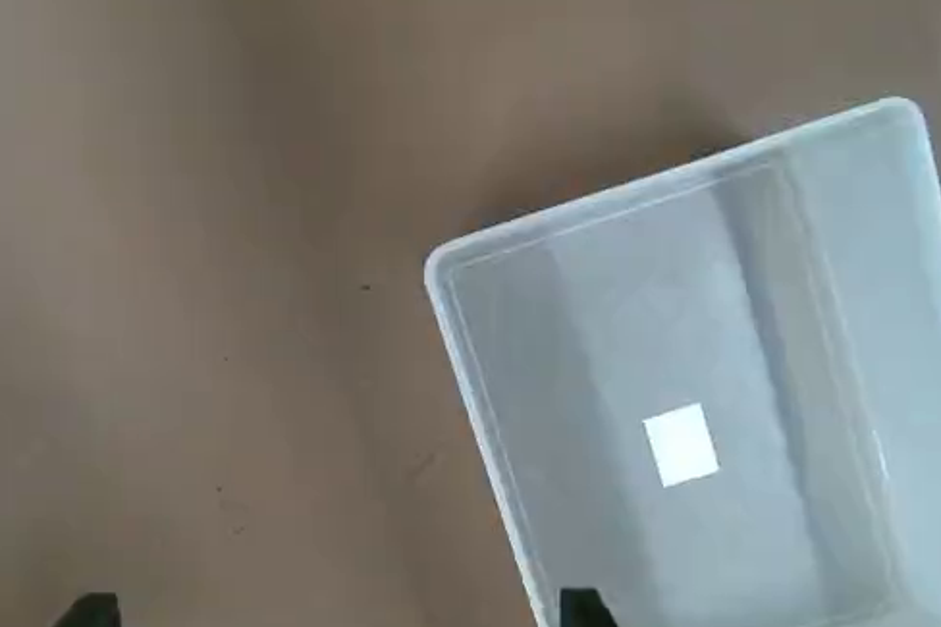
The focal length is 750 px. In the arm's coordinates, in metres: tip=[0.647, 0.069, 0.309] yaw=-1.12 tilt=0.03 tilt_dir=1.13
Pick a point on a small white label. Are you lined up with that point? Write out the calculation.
Small white label: at (679, 436)
Where the gripper would land: (385, 377)
Offset right in the picture ≈ 0.179 m
Offset up in the picture ≈ -0.038 m
Picture right, in the arm's axes = (cos(yaw), sin(yaw)) = (cos(-1.12), sin(-1.12)) = (0.436, -0.900)
Picture up, in the arm's axes = (-sin(yaw), cos(yaw)) = (0.900, 0.436)
Move = offset right × picture right + offset up × picture up = 0.179 × (0.436, -0.900) + (-0.038) × (0.900, 0.436) = (0.044, -0.178) m
New position = tip + move = (0.647, 0.069) + (0.044, -0.178) = (0.691, -0.109) m
Distance to move = √(0.044² + (-0.178)²) = 0.183 m
Lined up (within 0.02 m)? 0.183 ≥ 0.02, so no
